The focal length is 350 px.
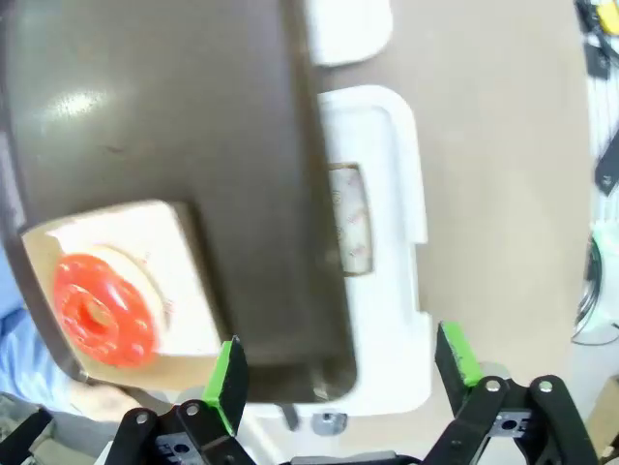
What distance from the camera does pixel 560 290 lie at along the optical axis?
1.329 ft

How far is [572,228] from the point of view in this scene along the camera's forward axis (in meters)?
0.373

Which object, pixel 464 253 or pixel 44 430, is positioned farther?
pixel 44 430

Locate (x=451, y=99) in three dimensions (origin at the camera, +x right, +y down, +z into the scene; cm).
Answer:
(15.7, -15.3, 34.7)

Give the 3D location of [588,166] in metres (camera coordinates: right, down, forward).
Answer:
(0.357, -0.091, 0.341)

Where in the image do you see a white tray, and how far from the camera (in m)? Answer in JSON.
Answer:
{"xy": [387, 193], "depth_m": 0.387}

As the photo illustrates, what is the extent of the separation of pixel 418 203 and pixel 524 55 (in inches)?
8.80

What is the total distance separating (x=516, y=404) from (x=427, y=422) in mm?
526

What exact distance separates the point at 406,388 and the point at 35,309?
0.483m

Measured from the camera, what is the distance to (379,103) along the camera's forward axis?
1.110 ft

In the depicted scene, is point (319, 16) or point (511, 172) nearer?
point (319, 16)

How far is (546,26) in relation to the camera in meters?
0.292

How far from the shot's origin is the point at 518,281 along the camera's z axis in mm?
410

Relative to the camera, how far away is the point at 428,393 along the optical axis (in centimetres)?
46.7

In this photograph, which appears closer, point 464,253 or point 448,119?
point 448,119

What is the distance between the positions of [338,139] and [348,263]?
0.476ft

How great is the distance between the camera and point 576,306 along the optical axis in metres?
0.410

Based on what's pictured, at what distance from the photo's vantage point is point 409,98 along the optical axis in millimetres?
355
